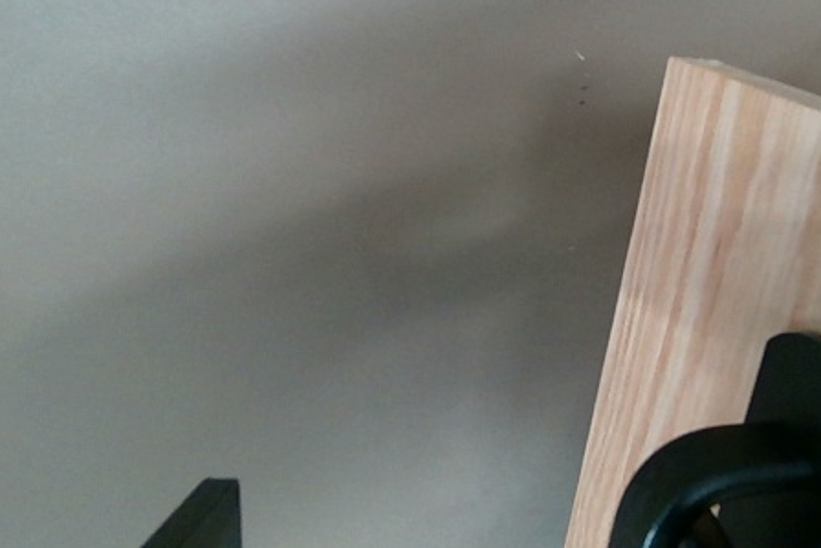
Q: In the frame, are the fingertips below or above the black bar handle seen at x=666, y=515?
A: above
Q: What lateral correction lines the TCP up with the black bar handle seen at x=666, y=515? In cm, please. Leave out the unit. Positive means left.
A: -4.3
